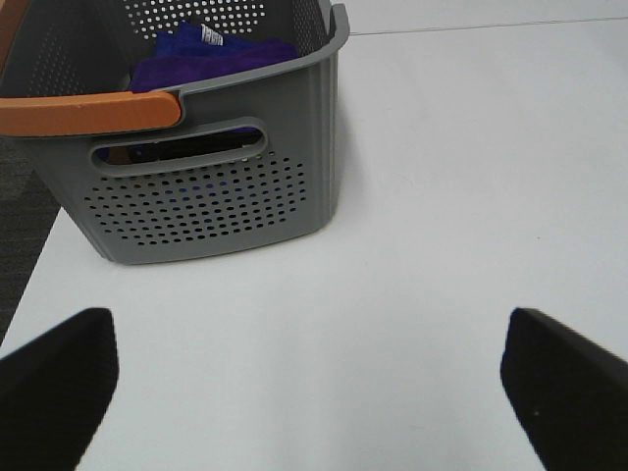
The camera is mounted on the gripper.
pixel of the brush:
No brush in this image.
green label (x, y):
Not in view.
grey perforated basket pixel:
(x=211, y=196)
the point at (x=333, y=412) observed depth:
35 cm.
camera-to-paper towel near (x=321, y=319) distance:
Paper towel not visible.
range to the point at (x=575, y=226):
43 cm.
